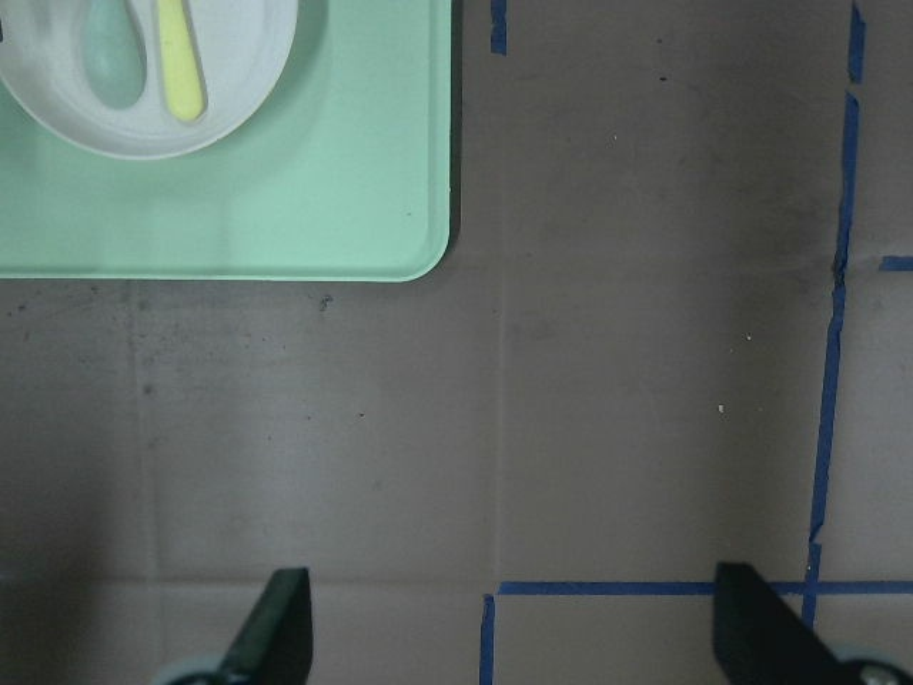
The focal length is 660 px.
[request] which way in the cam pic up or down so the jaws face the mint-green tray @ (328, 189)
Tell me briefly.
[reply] Up, in the camera frame.
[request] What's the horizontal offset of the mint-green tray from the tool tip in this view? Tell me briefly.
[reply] That's 10.1 cm to the left.
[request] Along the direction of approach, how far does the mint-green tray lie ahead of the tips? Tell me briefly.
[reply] 29.3 cm forward.
